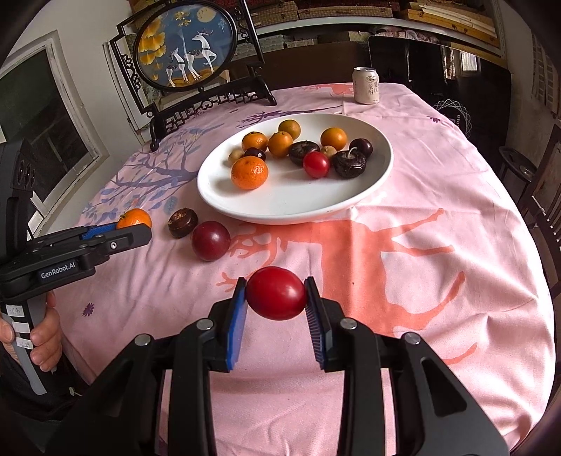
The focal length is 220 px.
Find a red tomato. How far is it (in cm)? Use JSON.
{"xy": [275, 292], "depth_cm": 10.2}
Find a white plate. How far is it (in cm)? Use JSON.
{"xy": [291, 196], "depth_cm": 24.1}
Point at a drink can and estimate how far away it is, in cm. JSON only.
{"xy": [365, 78], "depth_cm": 37.1}
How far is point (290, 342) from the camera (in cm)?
14.5
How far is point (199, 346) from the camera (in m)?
0.063
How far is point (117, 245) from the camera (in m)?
0.128
